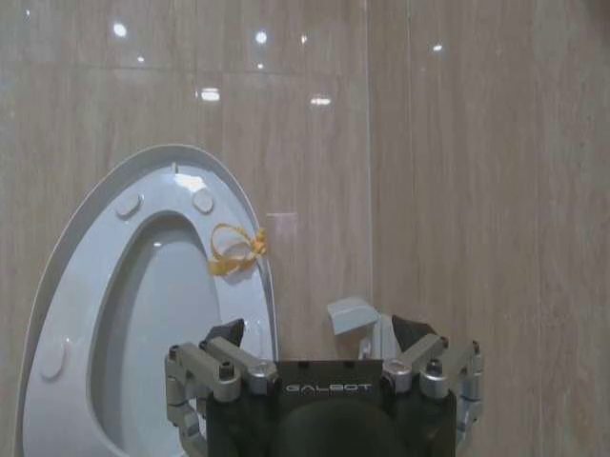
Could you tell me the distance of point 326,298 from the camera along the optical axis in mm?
855

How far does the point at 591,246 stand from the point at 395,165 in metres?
0.507

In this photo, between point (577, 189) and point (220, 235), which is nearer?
point (577, 189)

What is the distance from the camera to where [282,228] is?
85.0 centimetres

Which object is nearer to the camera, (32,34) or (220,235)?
(220,235)

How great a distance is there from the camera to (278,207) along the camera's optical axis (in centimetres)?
85.3

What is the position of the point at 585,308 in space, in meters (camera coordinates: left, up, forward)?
(-0.294, -0.061, 0.325)

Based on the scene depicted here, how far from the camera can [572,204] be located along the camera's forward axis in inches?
13.29

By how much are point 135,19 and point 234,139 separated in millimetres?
347

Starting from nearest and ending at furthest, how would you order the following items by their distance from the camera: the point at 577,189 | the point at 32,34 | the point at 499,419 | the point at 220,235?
the point at 577,189 < the point at 499,419 < the point at 220,235 < the point at 32,34

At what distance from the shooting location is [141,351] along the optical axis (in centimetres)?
53.0

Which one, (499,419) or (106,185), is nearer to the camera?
(499,419)

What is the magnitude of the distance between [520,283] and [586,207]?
11.1cm

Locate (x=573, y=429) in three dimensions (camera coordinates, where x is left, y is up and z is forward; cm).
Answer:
(-29.3, -16.5, 34.0)

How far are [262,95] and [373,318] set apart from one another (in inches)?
21.21

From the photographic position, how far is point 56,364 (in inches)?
17.83

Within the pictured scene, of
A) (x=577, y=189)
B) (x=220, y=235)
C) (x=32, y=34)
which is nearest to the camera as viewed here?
(x=577, y=189)

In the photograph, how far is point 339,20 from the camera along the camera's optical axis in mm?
908

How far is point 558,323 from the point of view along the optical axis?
35.6cm

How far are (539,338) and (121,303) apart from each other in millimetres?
618

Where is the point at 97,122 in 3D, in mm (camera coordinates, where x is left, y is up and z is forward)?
(540, 211, 787)

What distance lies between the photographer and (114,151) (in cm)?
79.0

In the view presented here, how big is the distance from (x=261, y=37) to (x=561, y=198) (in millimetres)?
771
